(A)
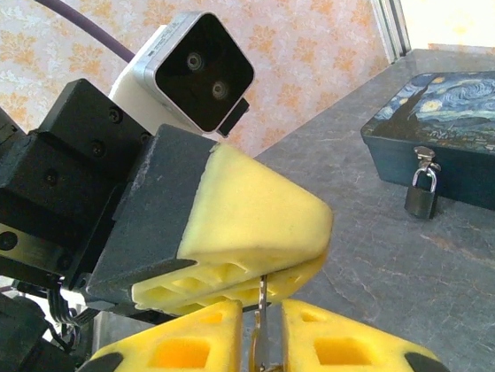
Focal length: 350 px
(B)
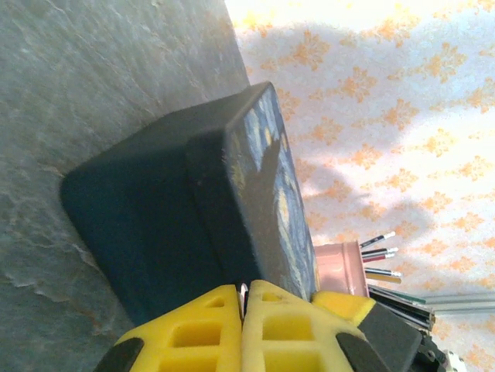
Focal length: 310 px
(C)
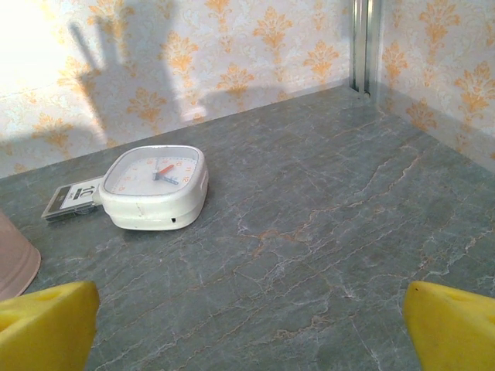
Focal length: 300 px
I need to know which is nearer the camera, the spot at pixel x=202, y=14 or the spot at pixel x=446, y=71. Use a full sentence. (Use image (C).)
From the camera's viewpoint, the closer of the spot at pixel x=202, y=14 and the spot at pixel x=446, y=71 is the spot at pixel x=446, y=71.
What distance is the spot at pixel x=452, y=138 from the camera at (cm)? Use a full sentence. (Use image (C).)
Looking through the camera, the spot at pixel x=452, y=138 is about 37.4 cm away.
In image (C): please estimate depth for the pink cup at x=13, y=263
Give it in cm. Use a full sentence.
The pink cup at x=13, y=263 has a depth from the camera of 24.4 cm.
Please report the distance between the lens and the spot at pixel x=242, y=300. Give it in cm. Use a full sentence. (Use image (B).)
The distance from the camera to the spot at pixel x=242, y=300 is 8.0 cm.
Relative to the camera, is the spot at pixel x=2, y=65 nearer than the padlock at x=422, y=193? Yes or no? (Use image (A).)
No
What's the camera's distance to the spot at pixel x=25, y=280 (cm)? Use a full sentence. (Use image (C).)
Relative to the camera, the spot at pixel x=25, y=280 sits at a depth of 25.0 cm.
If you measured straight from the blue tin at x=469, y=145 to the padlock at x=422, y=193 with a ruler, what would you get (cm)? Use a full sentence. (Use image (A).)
As the crow flies, the blue tin at x=469, y=145 to the padlock at x=422, y=193 is 6.9 cm.
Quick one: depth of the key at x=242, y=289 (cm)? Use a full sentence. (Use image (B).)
The estimated depth of the key at x=242, y=289 from the camera is 8.7 cm.
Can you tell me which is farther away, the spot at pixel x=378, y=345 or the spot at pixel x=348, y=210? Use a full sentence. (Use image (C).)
Of the spot at pixel x=378, y=345 and the spot at pixel x=348, y=210, the more distant from the viewpoint is the spot at pixel x=348, y=210.
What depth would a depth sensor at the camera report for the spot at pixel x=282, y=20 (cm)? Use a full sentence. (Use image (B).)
The distance between the lens and the spot at pixel x=282, y=20 is 44.0 cm.
